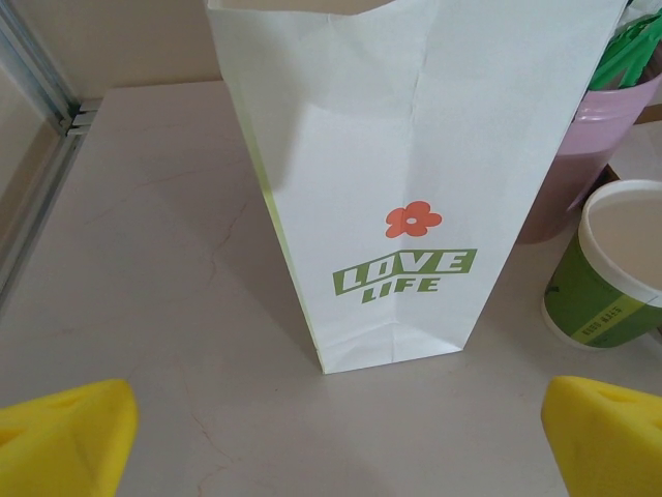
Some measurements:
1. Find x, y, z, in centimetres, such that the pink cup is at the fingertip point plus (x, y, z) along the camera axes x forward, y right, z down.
[16.0, 17.2, -11.9]
